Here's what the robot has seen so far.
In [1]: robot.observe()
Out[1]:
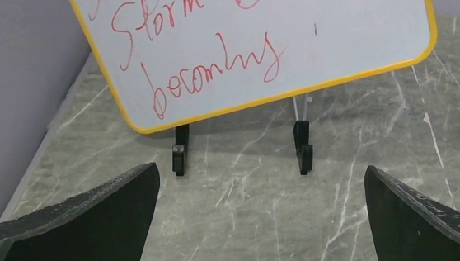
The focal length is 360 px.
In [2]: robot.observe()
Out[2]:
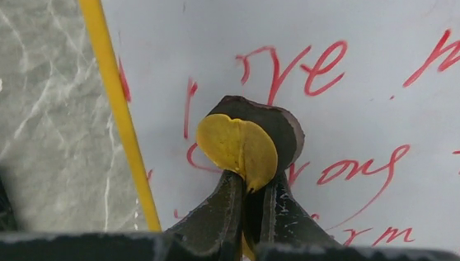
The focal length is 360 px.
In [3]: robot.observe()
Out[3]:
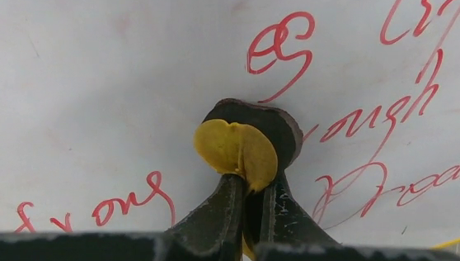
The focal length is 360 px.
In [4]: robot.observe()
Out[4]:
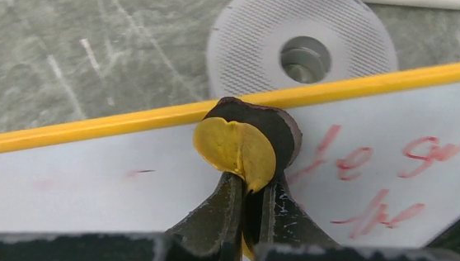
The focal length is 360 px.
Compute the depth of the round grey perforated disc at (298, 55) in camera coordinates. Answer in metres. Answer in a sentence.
I'd estimate 0.381 metres.
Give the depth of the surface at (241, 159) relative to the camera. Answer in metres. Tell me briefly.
Depth: 0.119 metres.
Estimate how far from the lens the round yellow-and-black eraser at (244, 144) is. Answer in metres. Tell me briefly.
About 0.118 metres.
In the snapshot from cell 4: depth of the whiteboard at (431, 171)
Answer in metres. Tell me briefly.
0.162 metres.
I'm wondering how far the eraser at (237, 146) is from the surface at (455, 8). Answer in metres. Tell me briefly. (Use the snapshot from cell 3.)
About 0.092 metres.
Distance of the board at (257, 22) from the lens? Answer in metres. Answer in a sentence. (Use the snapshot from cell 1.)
I'd estimate 0.345 metres.
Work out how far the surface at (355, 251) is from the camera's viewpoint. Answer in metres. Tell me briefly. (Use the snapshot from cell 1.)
Somewhere near 0.377 metres.
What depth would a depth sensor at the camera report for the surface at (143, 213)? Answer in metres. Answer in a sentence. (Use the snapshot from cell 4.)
Its depth is about 0.170 metres.
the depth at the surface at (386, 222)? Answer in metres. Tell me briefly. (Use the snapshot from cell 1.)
Somewhere near 0.112 metres.
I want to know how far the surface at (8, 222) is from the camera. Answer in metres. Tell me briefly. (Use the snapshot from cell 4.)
Close to 0.172 metres.
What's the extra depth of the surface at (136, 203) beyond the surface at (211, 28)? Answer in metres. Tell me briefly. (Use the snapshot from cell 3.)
Looks like 0.048 metres.
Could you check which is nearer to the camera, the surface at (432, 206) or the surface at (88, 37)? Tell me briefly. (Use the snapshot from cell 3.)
The surface at (88, 37), it seems.
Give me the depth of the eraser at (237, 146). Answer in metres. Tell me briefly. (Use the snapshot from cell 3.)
About 0.115 metres from the camera.
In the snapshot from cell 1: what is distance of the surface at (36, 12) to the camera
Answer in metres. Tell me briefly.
Close to 0.482 metres.
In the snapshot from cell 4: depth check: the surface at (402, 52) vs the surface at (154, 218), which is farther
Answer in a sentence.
The surface at (402, 52) is farther.
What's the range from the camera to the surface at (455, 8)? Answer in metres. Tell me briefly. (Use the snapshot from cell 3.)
Around 0.118 metres.
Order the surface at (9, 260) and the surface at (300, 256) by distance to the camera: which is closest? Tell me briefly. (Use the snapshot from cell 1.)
The surface at (9, 260), I think.
